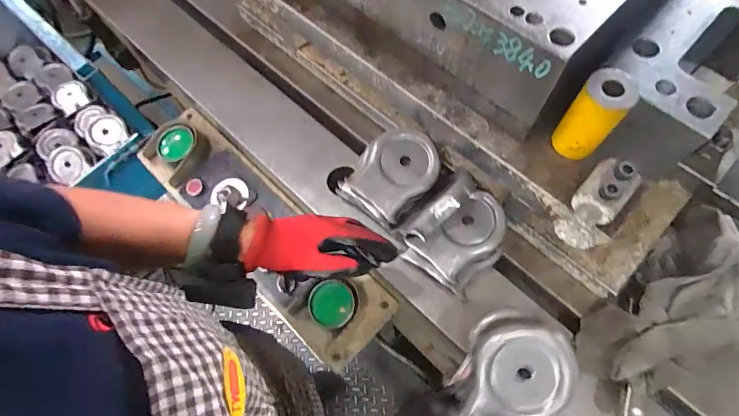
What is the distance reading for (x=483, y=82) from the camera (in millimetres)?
508

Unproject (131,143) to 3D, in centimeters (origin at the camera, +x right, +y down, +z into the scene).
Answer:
(-55.9, -15.2, 93.9)

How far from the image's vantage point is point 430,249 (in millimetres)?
520

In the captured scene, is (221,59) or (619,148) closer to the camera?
(619,148)

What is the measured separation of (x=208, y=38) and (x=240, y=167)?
269 mm

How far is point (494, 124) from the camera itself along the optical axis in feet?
1.627

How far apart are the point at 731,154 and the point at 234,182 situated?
734 mm

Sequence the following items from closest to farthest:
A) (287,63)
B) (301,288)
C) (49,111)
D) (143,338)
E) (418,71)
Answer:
(143,338)
(418,71)
(301,288)
(287,63)
(49,111)

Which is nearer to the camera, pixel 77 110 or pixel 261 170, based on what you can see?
pixel 261 170

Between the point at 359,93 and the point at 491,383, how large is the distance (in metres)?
0.449

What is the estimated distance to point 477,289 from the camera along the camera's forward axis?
0.560m

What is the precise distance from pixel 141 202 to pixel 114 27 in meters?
0.620

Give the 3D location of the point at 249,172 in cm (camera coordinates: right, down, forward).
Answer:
(-21.2, -6.3, 70.6)

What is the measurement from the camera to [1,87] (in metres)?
1.060

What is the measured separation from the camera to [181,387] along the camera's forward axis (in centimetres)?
22.5

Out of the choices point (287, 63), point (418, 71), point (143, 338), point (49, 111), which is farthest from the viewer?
point (49, 111)

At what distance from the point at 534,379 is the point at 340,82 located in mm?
500

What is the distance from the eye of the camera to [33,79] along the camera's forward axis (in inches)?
41.73

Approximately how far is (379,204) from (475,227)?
0.130 m

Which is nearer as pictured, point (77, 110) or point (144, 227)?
point (144, 227)

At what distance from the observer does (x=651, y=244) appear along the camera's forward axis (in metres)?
0.529

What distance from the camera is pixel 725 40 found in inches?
19.14

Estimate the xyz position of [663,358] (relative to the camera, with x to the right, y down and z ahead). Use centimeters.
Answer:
(35.0, 18.0, 47.6)
